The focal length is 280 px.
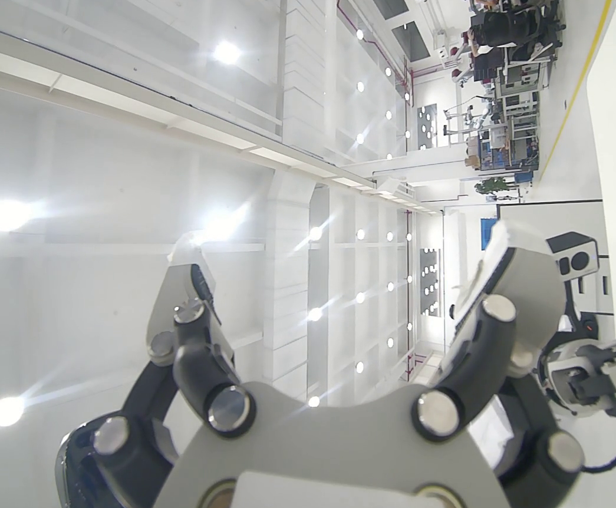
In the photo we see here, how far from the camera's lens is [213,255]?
340.1 centimetres

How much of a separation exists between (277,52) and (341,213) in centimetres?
275.7

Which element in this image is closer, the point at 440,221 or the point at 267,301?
the point at 267,301

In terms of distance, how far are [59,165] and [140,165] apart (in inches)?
25.26

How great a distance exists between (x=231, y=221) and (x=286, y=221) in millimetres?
834

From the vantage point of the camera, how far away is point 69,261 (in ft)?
7.782

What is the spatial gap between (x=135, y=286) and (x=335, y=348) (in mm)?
3334

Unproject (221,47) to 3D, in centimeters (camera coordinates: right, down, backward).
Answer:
(-107.5, -256.7, -321.1)

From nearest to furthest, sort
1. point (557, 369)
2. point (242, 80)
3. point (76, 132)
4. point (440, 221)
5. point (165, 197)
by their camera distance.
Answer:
point (557, 369), point (76, 132), point (165, 197), point (242, 80), point (440, 221)

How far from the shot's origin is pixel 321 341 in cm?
461.3

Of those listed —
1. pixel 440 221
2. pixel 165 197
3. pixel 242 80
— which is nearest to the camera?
pixel 165 197

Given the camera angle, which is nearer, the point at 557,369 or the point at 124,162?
the point at 557,369

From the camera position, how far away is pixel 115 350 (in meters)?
2.680

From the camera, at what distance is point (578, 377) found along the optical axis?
9.39 inches

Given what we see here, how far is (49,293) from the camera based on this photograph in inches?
90.67

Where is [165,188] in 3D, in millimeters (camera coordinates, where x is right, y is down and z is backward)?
(-1460, -682, -2896)

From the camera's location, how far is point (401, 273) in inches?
244.53

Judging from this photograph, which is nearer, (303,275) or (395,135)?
(303,275)

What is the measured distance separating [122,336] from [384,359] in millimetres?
4748

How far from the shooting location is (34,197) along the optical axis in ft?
7.009

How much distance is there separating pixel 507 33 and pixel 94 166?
442.7cm

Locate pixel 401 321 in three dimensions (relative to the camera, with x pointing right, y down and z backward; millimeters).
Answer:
(2059, 1450, -6225)

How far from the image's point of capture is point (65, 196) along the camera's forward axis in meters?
2.289
